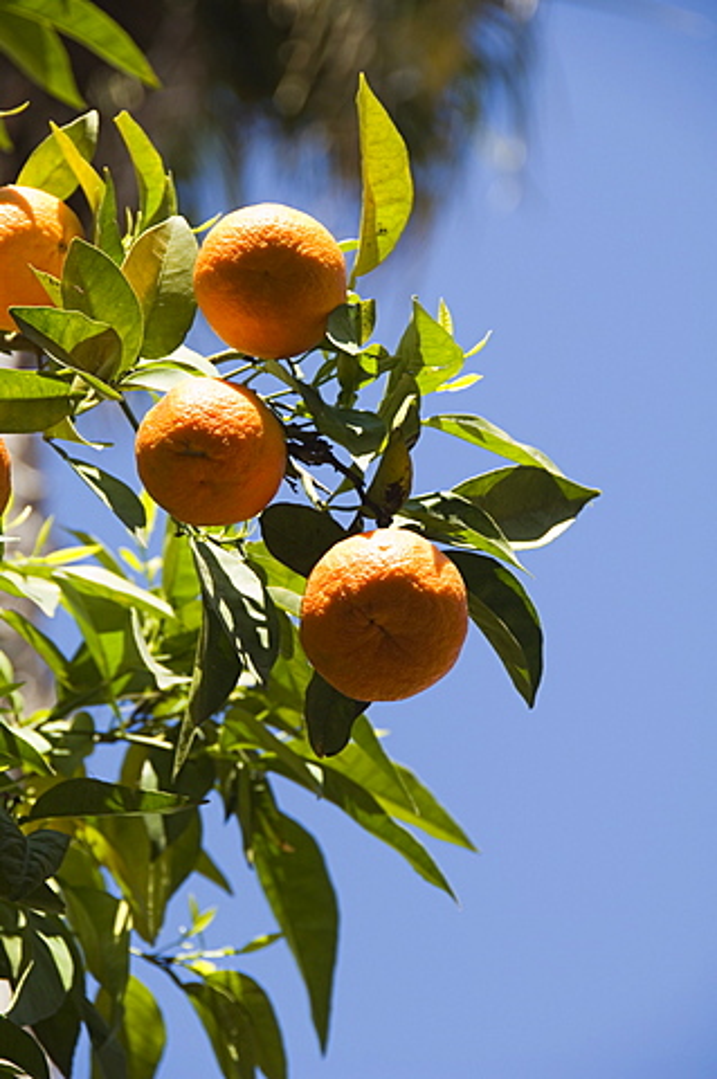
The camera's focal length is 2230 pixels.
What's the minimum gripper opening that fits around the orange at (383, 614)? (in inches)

2.5 inches.

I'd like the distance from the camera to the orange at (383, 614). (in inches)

32.2 inches.

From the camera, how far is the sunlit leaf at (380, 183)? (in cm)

88.6 centimeters.

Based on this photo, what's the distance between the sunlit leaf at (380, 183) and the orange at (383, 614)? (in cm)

18.2 centimeters.

